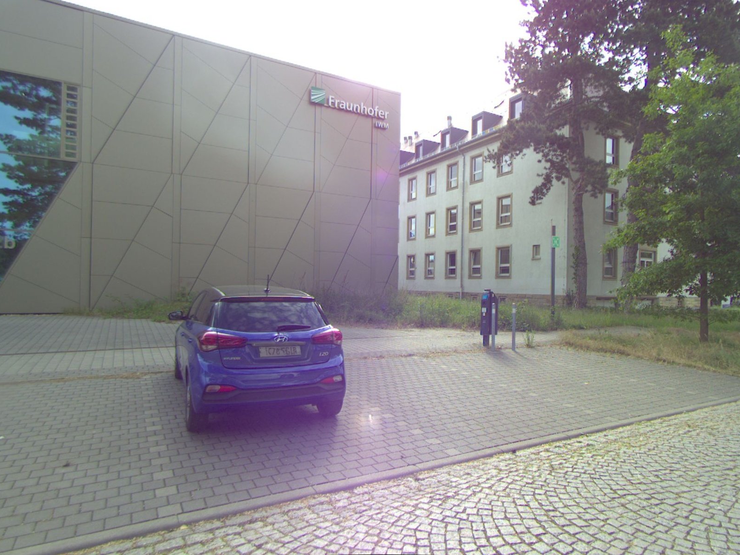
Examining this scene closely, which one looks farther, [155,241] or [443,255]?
[443,255]

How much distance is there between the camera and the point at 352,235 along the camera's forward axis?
66.6 ft

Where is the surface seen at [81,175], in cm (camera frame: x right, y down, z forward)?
(-961, -327, 1558)

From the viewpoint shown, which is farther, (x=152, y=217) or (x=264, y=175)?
(x=264, y=175)

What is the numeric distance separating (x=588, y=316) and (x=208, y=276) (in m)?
14.5

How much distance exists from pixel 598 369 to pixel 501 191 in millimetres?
24852

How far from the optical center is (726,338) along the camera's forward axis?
1140cm

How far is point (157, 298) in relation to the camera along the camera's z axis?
630 inches

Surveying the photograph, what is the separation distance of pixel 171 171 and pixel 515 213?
2181cm

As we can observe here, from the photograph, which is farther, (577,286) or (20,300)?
(577,286)

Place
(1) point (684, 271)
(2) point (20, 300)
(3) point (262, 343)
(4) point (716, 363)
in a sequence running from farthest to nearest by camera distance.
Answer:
(2) point (20, 300) → (1) point (684, 271) → (4) point (716, 363) → (3) point (262, 343)

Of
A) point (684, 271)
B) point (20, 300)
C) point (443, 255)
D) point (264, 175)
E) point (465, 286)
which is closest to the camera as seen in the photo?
point (684, 271)

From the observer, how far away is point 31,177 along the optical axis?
35297 mm

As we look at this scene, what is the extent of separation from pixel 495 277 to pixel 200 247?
21.2 metres

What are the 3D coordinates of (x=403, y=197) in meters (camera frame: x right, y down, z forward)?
(3.17, -7.32, 43.17)

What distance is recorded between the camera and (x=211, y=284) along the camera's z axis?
1753cm

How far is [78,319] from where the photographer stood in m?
13.1

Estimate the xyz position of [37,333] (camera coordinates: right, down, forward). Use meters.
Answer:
(-7.51, 1.22, 10.57)

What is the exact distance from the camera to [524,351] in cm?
1037

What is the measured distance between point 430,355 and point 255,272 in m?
10.8

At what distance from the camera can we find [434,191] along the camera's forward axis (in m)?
38.7

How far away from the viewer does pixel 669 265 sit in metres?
10.8

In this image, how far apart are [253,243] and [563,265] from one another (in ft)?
60.6
